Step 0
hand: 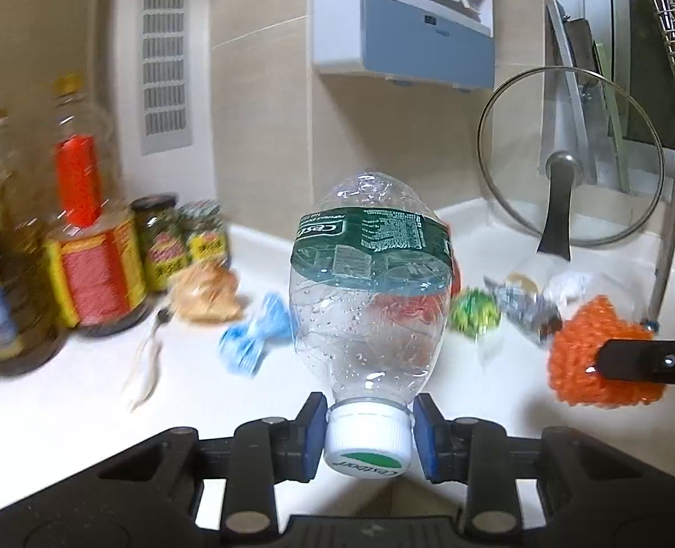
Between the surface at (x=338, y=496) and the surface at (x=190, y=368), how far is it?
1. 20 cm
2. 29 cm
1
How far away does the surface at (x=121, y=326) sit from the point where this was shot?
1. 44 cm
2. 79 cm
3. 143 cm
1
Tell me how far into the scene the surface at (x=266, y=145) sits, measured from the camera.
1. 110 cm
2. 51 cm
2
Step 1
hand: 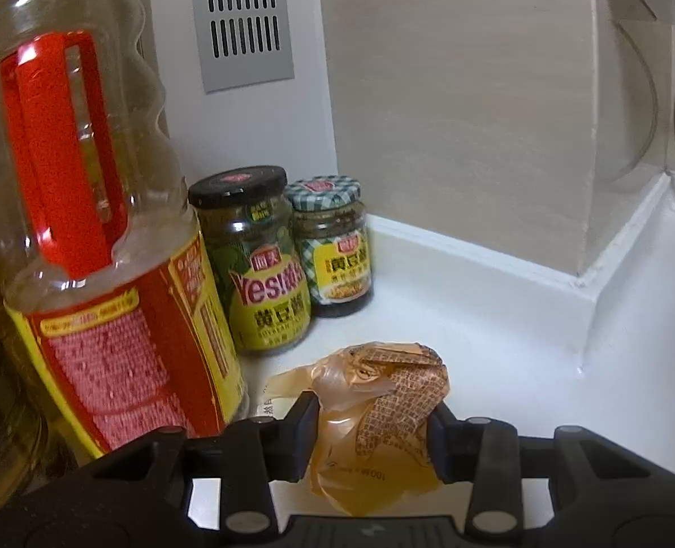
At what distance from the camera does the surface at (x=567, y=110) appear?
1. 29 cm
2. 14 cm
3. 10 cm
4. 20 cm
4
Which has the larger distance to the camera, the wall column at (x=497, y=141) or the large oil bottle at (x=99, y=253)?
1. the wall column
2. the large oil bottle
1
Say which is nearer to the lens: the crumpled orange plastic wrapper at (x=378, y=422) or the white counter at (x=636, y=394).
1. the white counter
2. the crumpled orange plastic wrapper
2
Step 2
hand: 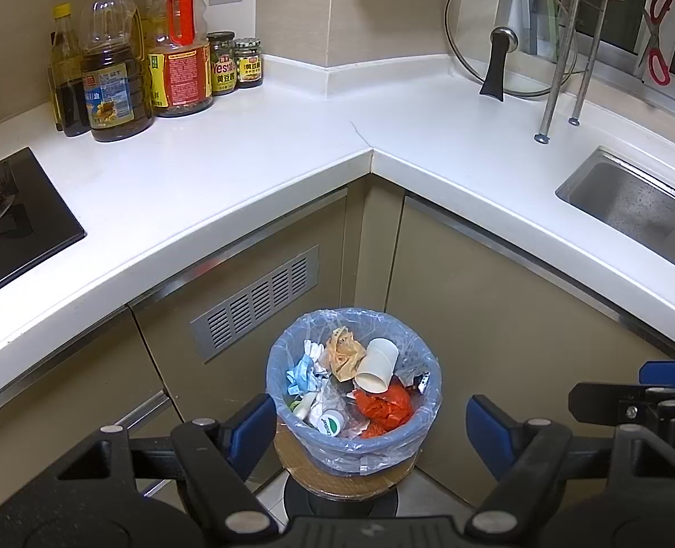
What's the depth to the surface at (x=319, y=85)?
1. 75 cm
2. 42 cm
1
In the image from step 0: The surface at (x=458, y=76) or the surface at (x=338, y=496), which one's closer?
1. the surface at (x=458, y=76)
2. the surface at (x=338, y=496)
2
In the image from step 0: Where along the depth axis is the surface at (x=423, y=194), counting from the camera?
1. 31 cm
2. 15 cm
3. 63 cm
3
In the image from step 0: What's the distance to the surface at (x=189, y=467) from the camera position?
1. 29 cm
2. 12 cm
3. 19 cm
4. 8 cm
4
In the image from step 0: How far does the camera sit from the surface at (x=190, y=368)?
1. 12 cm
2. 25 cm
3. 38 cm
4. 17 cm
3
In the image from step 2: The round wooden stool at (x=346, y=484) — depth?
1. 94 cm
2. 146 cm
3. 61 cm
3
